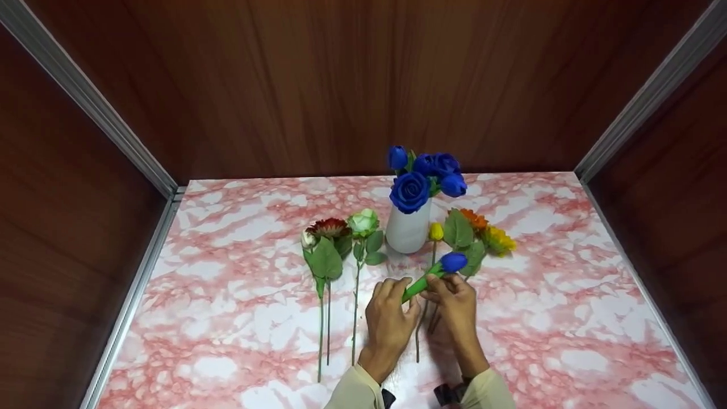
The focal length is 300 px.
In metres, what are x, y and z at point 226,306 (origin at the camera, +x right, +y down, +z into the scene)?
(-0.288, 0.219, 0.656)

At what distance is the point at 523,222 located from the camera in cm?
75.5

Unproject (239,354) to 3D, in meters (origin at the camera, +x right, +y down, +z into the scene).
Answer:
(-0.238, 0.295, 0.600)

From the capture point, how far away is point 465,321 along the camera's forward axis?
1.509ft

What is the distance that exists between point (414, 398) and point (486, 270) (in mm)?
310

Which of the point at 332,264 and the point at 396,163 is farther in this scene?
the point at 332,264

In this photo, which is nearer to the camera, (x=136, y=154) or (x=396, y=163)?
(x=396, y=163)

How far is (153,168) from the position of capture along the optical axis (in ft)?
2.595

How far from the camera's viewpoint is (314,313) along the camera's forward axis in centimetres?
64.0

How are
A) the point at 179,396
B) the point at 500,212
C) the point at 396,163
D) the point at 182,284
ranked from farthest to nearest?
the point at 500,212 → the point at 182,284 → the point at 179,396 → the point at 396,163

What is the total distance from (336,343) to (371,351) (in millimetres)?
160

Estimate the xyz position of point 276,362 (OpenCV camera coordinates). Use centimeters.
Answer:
(-16.1, 30.6, 59.0)

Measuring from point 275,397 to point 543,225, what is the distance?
715 millimetres

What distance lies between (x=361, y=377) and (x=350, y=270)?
269 mm

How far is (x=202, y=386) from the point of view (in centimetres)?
56.8

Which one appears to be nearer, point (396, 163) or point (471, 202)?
point (396, 163)

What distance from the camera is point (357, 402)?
436 mm

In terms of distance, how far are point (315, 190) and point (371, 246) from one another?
0.236 meters

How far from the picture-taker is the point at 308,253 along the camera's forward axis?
0.698 metres

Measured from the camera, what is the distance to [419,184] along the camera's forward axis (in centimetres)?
47.9

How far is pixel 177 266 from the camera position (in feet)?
2.343

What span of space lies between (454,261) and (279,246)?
42.1 centimetres

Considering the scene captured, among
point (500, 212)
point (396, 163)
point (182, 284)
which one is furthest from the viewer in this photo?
point (500, 212)
